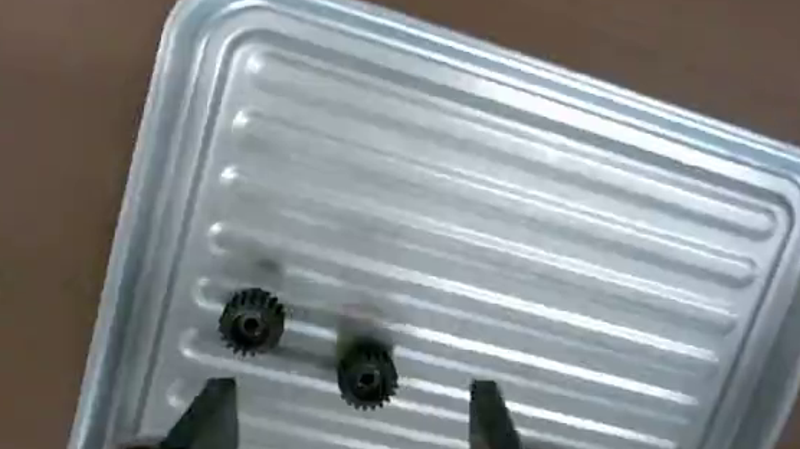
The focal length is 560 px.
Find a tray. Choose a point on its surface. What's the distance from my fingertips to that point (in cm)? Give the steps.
Where the fingertips would meet: at (355, 400), depth: about 15.6 cm
Tray: at (527, 226), depth: about 20.2 cm
Ahead = object depth - fingertip depth = 20.2 - 15.6 = 4.6 cm
Right of the fingertips: about 6.0 cm
Down from the fingertips: about -4.8 cm
Straight-line distance = sqrt(ahead^2 + right^2 + down^2) = sqrt(4.6^2 + 6.0^2 + (-4.8)^2) = 9.0 cm
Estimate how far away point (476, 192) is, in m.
0.198
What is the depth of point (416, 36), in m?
0.181
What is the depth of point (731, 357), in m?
0.218
